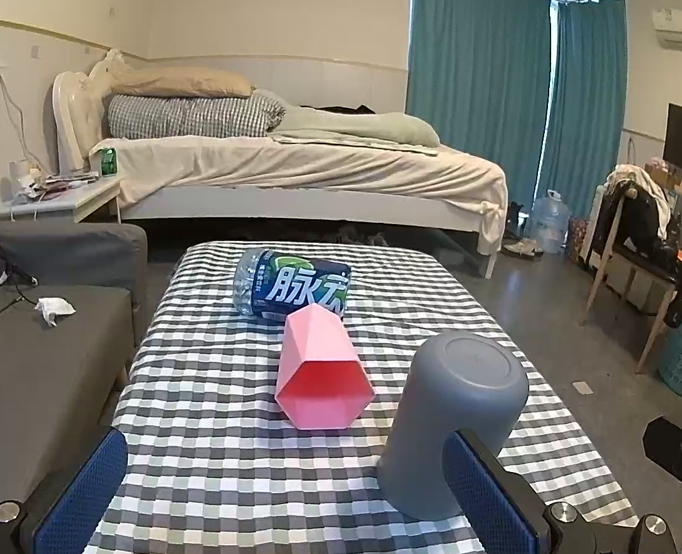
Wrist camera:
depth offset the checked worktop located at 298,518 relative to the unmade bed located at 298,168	-1423 millimetres.
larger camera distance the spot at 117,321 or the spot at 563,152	The spot at 563,152.
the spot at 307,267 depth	367 millimetres.
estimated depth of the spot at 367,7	2697 millimetres.
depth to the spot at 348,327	402 millimetres.
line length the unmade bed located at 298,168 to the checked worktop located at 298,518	1557 millimetres.
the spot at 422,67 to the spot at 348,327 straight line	3298 millimetres.
